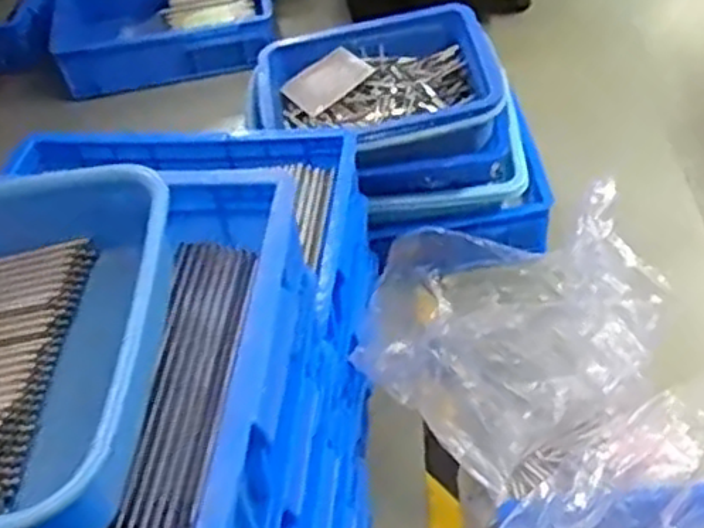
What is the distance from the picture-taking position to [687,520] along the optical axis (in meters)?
0.699

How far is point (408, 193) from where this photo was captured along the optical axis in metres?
1.107

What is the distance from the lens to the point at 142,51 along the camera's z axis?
158.8 cm

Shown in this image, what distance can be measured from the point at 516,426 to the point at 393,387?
0.491 ft

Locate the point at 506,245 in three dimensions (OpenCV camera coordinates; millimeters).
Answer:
(222, -27, 1189)

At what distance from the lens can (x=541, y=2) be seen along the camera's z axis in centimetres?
171.3

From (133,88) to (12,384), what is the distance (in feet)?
3.672

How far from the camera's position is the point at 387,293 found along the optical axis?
1.175 m

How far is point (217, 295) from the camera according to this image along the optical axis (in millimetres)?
626

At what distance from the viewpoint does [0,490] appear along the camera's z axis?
0.530 meters

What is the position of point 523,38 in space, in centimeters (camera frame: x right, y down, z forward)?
(36.4, -47.3, 174.5)

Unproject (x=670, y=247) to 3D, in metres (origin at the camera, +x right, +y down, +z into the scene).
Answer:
(0.459, -0.025, 1.178)

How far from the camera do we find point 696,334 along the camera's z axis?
3.597 ft

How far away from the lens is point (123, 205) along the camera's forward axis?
2.106 ft
